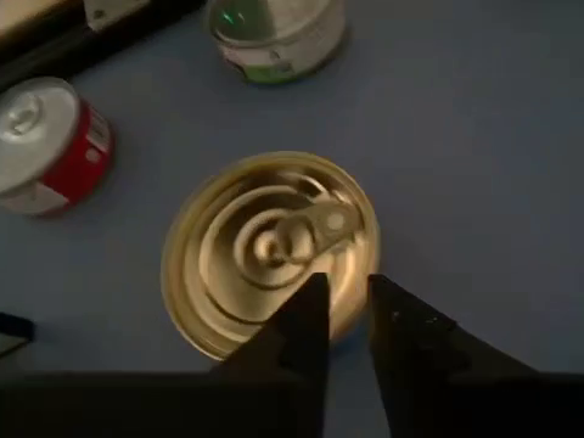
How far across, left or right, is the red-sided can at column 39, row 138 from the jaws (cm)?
17.3 to the left
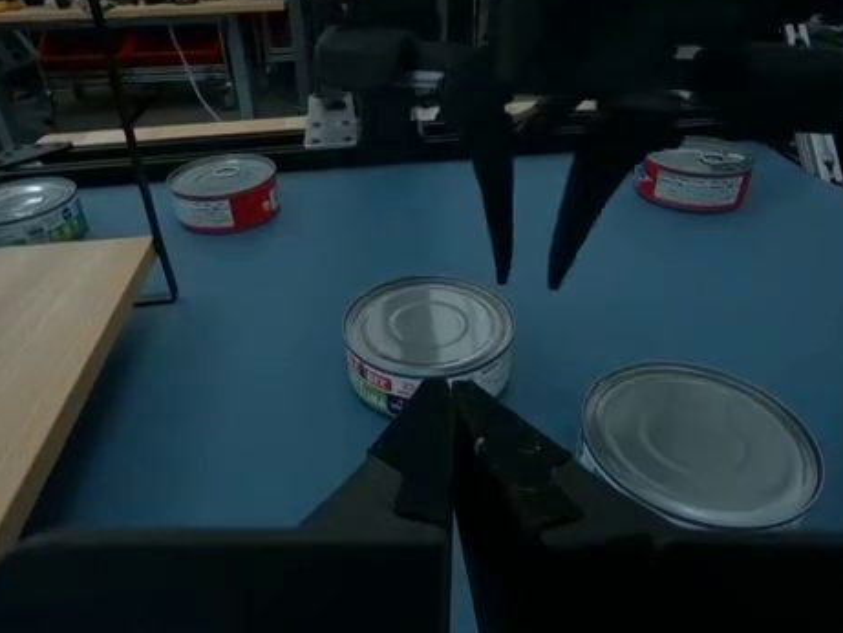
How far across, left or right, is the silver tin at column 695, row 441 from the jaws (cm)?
10.5 to the right
